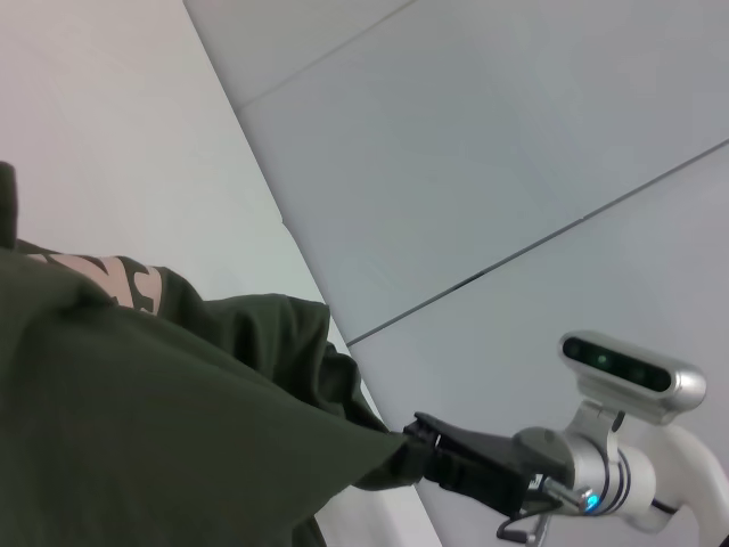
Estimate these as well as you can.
[INFO] estimated depth of point x=78, y=123: 18.8 in
[INFO] further back: point x=393, y=145 or point x=91, y=239: point x=393, y=145
[INFO] point x=725, y=432 z-depth: 30.8 in
[INFO] distance from camera to point x=458, y=212: 35.0 in
[INFO] line length point x=712, y=158 to point x=458, y=212: 11.9 in
[INFO] point x=712, y=158 depth from viewpoint: 32.5 in
[INFO] estimated depth of point x=722, y=127: 32.6 in
